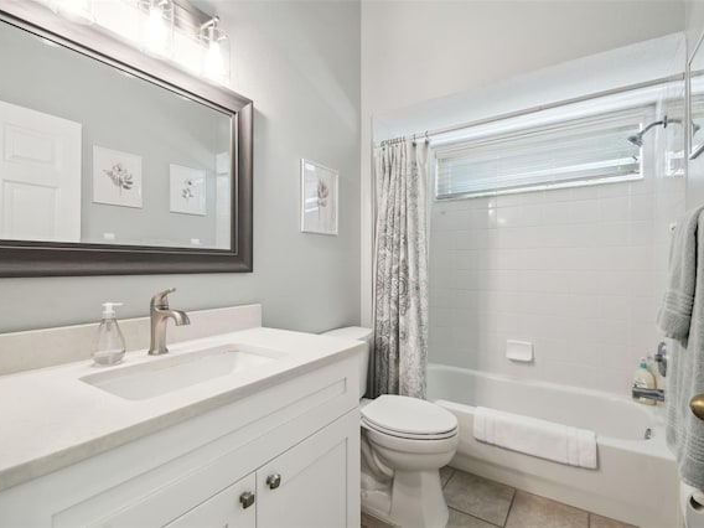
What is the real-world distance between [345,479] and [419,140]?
5.96 feet

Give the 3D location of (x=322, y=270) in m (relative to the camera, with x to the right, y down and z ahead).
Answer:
(-0.16, 0.04, 1.96)

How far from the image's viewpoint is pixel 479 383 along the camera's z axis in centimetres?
244

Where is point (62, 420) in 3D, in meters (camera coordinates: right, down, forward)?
(-0.50, 0.27, 0.61)

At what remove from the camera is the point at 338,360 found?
1085 mm

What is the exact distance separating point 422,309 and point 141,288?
4.66ft

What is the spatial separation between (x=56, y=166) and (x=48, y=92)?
207mm

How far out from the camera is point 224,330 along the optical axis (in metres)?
1.37

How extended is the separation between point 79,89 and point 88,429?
0.98 m

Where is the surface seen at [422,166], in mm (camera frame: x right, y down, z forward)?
(437, -599, 2063)

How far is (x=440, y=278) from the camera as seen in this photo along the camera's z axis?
2.71 m

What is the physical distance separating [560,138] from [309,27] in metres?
1.74

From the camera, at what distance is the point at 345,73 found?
6.94 feet

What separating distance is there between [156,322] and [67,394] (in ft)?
1.15

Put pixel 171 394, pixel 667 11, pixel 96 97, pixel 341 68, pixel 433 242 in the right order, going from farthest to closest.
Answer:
1. pixel 433 242
2. pixel 341 68
3. pixel 667 11
4. pixel 96 97
5. pixel 171 394

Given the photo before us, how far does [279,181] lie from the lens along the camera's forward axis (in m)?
1.68

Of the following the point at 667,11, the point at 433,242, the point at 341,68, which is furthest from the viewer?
the point at 433,242

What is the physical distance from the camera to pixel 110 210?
1.09m

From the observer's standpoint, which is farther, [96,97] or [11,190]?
[96,97]

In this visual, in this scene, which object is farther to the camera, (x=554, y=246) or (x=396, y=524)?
(x=554, y=246)

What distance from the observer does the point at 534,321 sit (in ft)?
7.57

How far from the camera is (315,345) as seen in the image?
115 cm

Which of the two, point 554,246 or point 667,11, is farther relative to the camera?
point 554,246
